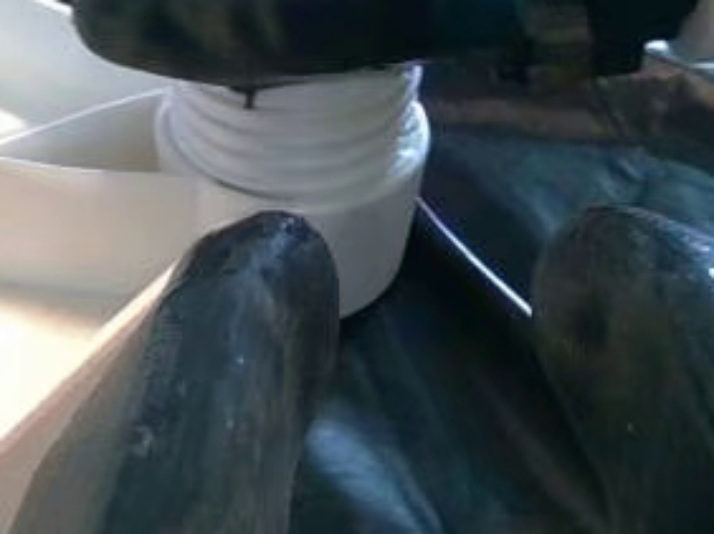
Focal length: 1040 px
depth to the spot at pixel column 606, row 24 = 154 mm
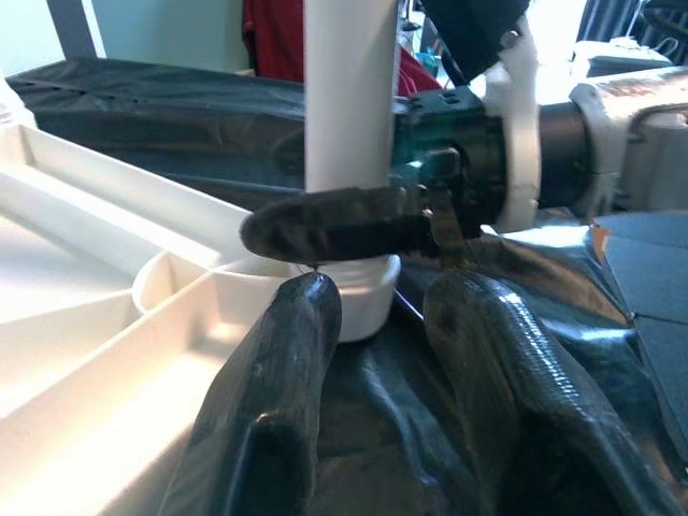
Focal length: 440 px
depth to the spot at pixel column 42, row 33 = 567 mm
